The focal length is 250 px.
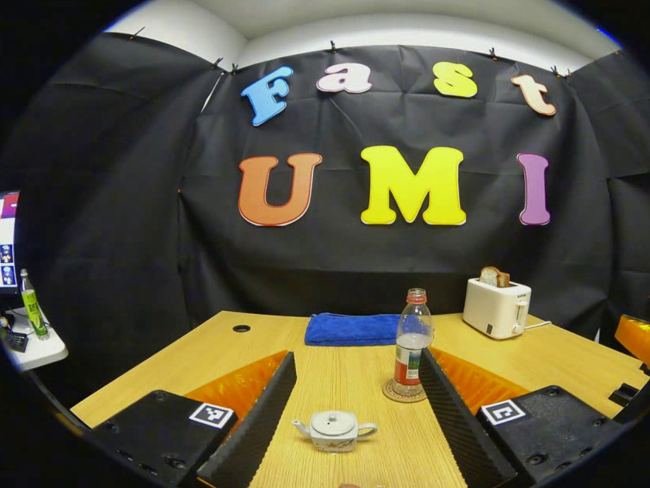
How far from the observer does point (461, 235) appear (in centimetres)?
68.4

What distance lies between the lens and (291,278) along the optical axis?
0.789 meters

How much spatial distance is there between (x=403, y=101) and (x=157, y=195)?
974 mm

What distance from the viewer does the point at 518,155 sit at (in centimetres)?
61.7

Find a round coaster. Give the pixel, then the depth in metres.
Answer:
(405, 393), 0.330 metres

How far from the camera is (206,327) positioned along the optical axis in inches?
25.31

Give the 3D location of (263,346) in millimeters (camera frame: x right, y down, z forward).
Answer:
(-160, 284, 556)

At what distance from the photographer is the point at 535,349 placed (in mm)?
378

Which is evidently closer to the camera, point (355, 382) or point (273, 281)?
point (355, 382)

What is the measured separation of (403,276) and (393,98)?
73.3cm

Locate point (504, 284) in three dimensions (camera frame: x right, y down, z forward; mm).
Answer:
(474, 122, 524)

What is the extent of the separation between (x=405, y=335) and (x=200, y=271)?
31.13 inches

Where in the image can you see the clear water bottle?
(412,342)

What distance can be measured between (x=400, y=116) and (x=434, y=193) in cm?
34.9

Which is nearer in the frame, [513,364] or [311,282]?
[513,364]

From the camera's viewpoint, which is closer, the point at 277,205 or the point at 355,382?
the point at 355,382

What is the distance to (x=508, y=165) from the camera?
63.5cm

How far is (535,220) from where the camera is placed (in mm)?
607

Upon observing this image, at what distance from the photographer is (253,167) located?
854 millimetres
